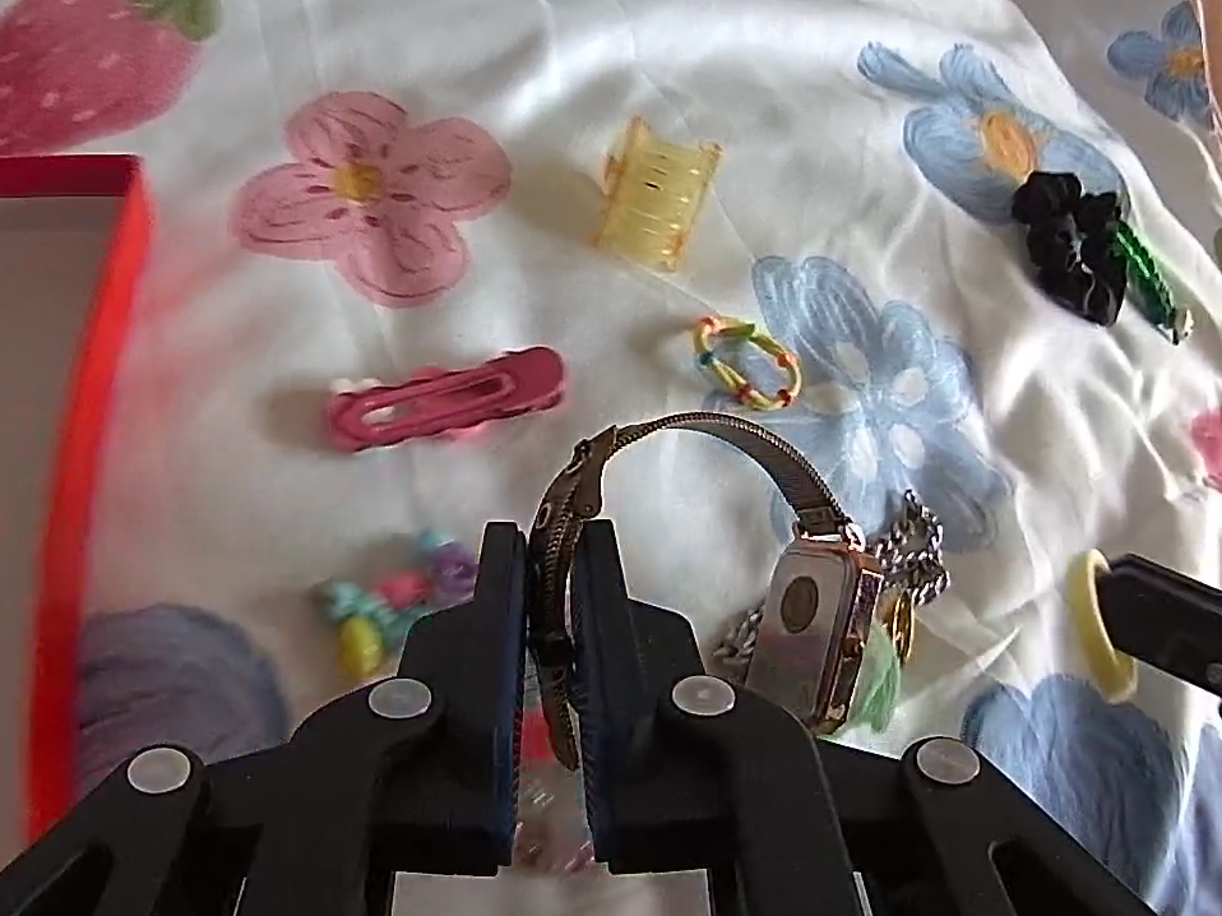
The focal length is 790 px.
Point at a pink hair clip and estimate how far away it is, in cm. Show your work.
Pixel: (444, 396)
Endpoints: (327, 425), (565, 377)
Size in pixels = √((565 − 327)² + (425 − 377)²) = 243 px
Actual size ≈ 5.9 cm
Depth = focal length × actual size ÷ size in pixels = 790 × 5.9 ÷ 243 = 19.2 cm
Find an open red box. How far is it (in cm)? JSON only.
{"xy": [88, 425], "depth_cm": 15.2}
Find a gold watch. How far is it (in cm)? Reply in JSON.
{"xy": [810, 634], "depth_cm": 12.0}
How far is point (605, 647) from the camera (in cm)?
8.8
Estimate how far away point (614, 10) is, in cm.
29.1
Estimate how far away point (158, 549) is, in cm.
15.8
